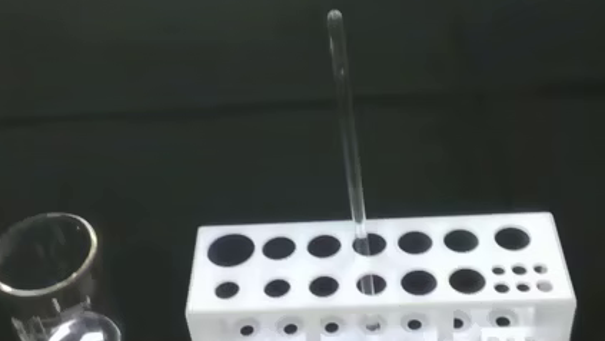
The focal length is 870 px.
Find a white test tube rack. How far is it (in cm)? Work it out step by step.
Location: (381, 324)
Edges: (189, 331), (572, 322)
Span in the image = √((572 - 189)² + (331 - 322)²) = 383 px
Real span ≈ 22.8 cm
Distance from the camera = focal length × real span / span in the image = 870 × 22.8 / 383 = 51.8 cm
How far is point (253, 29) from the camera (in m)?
0.904
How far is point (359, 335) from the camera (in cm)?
54.4
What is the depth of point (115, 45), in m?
0.898
